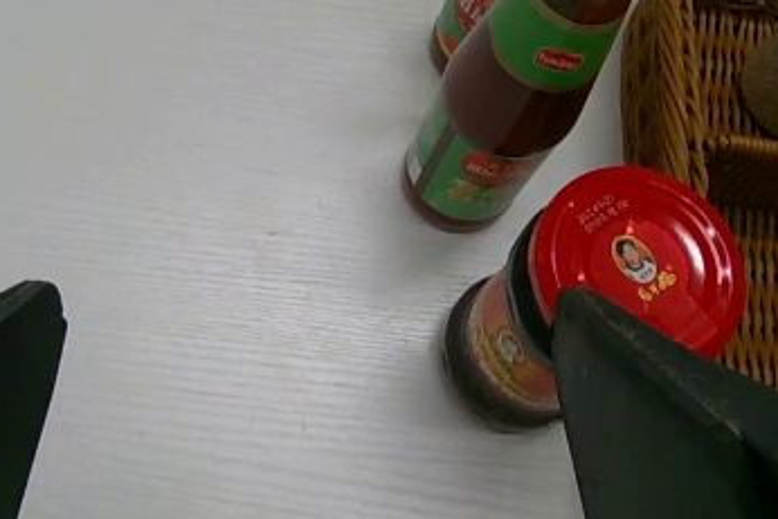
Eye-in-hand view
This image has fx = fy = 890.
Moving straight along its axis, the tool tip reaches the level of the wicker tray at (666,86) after 8in.
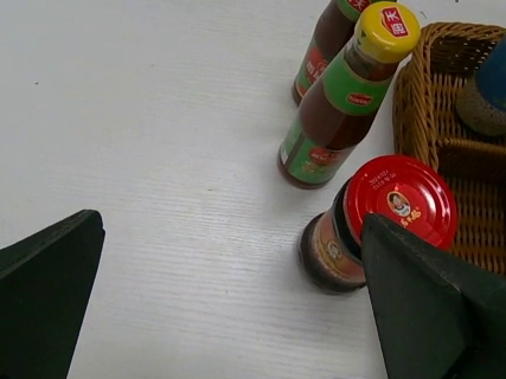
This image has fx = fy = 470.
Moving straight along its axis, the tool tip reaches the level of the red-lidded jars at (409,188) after 3in.
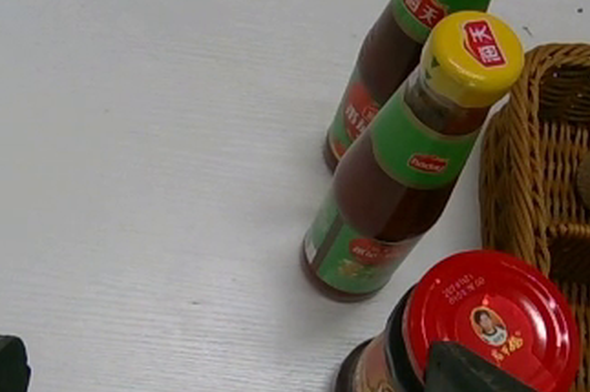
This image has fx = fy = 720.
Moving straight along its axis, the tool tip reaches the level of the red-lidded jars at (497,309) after 3in.
